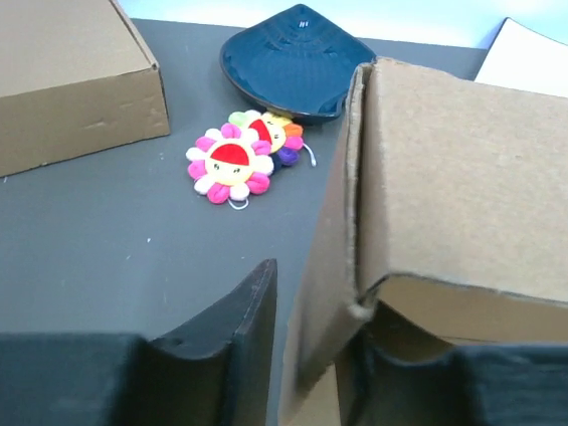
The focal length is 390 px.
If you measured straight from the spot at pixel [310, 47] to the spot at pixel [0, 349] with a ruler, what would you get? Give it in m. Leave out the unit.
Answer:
0.452
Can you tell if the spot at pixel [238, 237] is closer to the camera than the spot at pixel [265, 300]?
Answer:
no
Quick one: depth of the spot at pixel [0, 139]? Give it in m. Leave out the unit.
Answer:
0.286
